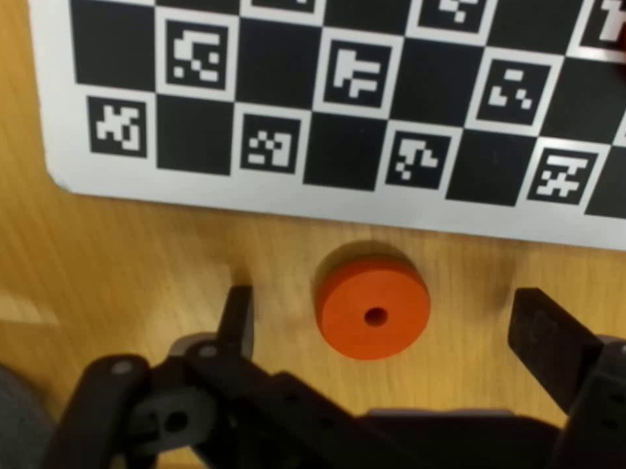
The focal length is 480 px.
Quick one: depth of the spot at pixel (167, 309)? 16.0 centimeters.
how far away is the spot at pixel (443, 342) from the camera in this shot 17.7 centimeters.
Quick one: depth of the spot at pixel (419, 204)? 13.7 centimeters.
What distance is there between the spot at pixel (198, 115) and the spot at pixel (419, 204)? 6.5 centimeters.
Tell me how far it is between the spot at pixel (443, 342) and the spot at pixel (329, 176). 8.3 centimeters.
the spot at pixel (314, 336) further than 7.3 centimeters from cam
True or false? True.
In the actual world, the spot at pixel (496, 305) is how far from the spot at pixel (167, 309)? 11.4 centimeters.
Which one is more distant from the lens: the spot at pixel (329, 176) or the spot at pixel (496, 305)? The spot at pixel (496, 305).
